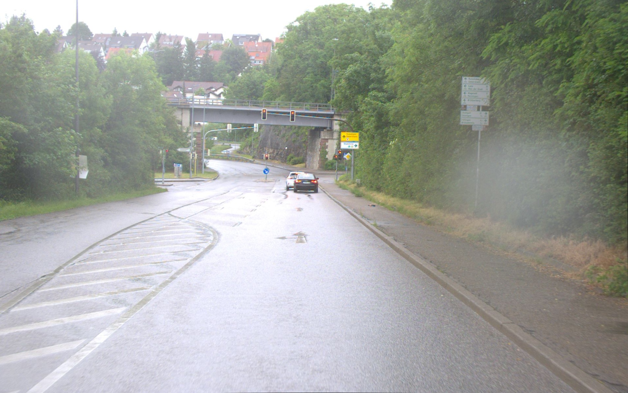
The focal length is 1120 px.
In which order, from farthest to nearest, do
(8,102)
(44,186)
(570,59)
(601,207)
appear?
(44,186), (8,102), (570,59), (601,207)

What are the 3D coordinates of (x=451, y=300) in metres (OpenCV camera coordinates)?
(1.69, 1.30, 13.60)

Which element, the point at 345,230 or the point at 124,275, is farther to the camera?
the point at 345,230

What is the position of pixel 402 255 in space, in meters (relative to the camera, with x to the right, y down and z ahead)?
(1.69, 1.17, 21.03)

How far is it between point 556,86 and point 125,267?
8693mm

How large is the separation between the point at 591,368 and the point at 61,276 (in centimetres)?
978

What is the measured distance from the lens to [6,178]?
44.2 metres

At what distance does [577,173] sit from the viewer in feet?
64.0

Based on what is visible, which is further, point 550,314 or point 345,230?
point 345,230

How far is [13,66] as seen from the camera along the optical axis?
4272 centimetres

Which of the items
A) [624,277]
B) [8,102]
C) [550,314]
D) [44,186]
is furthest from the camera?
[44,186]

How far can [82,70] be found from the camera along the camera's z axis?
53.2 metres

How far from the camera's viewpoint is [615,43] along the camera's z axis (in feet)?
54.1

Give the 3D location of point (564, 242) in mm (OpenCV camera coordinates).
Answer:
(4632, 905, 20592)

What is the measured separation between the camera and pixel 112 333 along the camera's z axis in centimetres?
1064

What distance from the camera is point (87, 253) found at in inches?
818

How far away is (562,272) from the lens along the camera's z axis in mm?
18161

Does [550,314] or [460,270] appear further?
[460,270]

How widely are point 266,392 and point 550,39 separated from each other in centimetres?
1654

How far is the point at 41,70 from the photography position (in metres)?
42.8

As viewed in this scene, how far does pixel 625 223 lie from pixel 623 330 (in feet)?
19.8

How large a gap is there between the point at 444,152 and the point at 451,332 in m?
33.6

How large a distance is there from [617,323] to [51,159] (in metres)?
35.5
